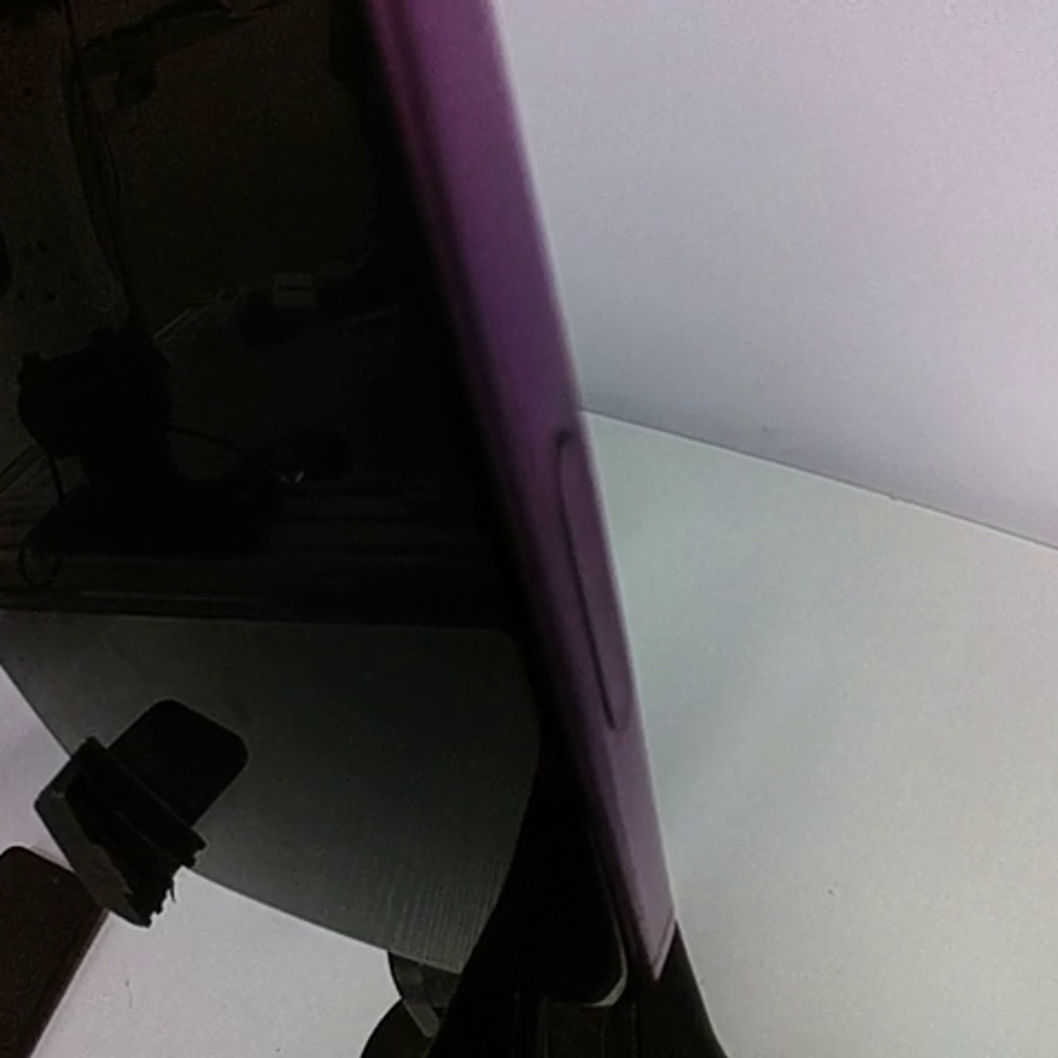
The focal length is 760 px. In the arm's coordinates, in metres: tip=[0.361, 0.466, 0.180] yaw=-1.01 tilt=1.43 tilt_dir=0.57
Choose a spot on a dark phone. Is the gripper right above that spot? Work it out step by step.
Dark phone: at (5, 968)
Spot straight below the gripper: (555, 917)
Offset right in the image ≈ -0.253 m
Offset up in the image ≈ 0.036 m, ignoring height (the point only appears below the landing spot because of the viewpoint)
Image right, in the arm's axes = (cos(yaw), sin(yaw)) = (cos(-1.01), sin(-1.01)) = (0.532, -0.847)
Image up, in the arm's axes = (-sin(yaw), cos(yaw)) = (0.847, 0.532)
Move = offset right * image right + offset up * image up = -0.253 * (0.532, -0.847) + 0.036 * (0.847, 0.532) = (-0.104, 0.233) m
Target = tip + move = (0.361, 0.466) + (-0.104, 0.233) = (0.257, 0.699) m
Length of the move = sqrt((-0.104)^2 + 0.233^2) = 0.255 m
Lined up (within 0.02 m)? 0.255 >= 0.02, so no
